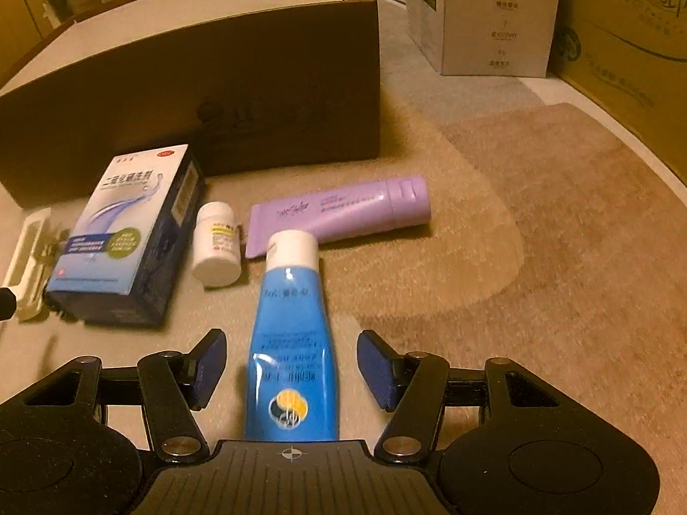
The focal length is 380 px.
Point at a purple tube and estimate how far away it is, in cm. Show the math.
Location: (374, 207)
Edge pixels: (248, 232), (428, 195)
Span in pixels = sqrt((428 - 248)^2 + (232 - 195)^2) = 184 px
Real span: about 10.9 cm
Depth = focal length * real span / span in pixels = 380 * 10.9 / 184 = 22.5 cm
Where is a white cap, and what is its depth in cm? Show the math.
Location: (290, 247)
Edge pixels: (267, 249), (317, 251)
Span in pixels = sqrt((317 - 267)^2 + (251 - 249)^2) = 50 px
Real span: about 2.6 cm
Depth = focal length * real span / span in pixels = 380 * 2.6 / 50 = 19.8 cm
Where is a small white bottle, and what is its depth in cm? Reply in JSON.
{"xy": [215, 245], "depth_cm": 20.1}
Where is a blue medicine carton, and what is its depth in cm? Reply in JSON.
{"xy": [117, 266], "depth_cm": 18.5}
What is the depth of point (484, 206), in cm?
22.1
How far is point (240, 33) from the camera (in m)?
0.188
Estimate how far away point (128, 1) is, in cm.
35.8
